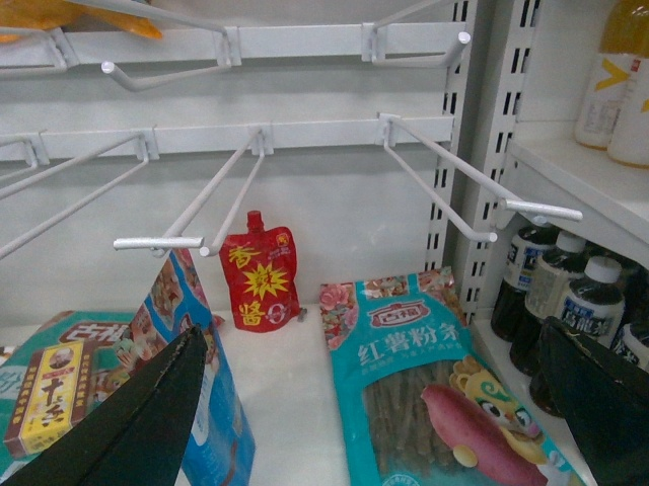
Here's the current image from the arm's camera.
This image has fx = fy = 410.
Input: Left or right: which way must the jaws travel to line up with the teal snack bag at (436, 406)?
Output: right
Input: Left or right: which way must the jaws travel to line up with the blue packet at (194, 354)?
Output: left
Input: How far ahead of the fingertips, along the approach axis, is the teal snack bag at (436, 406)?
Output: 19 centimetres
